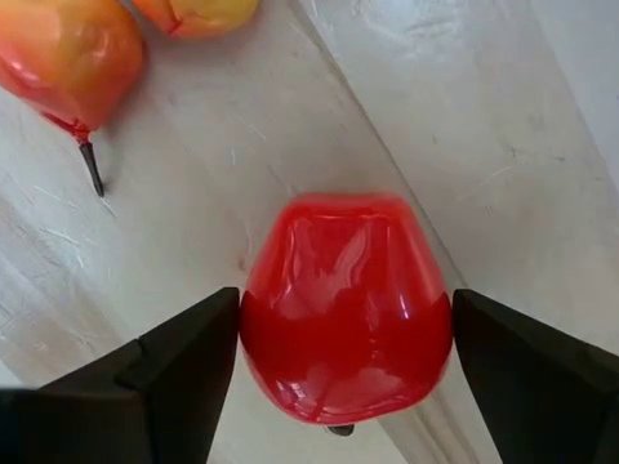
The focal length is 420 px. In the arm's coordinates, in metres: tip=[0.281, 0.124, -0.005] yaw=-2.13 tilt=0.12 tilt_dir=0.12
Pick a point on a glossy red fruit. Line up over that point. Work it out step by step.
Glossy red fruit: pixel (346, 309)
Going straight down, the gripper lands at: (349, 306)
Gap right in the image: about -0.001 m
Gap up in the image: about 0.006 m
Image right, in the arm's axes = (cos(yaw), sin(yaw)) = (cos(-2.13), sin(-2.13)) = (-0.531, -0.848)
Image up, in the arm's axes = (-sin(yaw), cos(yaw)) = (0.848, -0.531)
Move = gap right * image right + gap up * image up = -0.001 * (-0.531, -0.848) + 0.006 * (0.848, -0.531) = (0.006, -0.002) m
Goal = tip + move = (0.281, 0.124) + (0.006, -0.002) = (0.287, 0.122) m
Length of the move = sqrt(0.006^2 + (-0.002)^2) = 0.006 m
Already lined up (within 0.02 m)? 0.006 < 0.02, so yes
